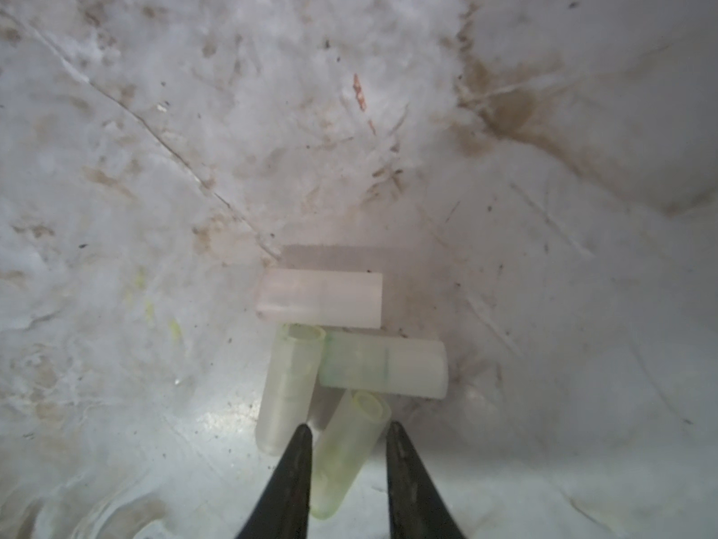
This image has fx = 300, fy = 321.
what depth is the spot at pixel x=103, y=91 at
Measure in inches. Its depth is about 3.7 in.
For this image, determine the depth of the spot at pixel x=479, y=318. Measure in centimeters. Somewhere near 9.3 cm.
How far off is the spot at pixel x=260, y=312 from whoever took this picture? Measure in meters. Depth: 0.094 m.
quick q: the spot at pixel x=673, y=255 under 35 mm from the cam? nope
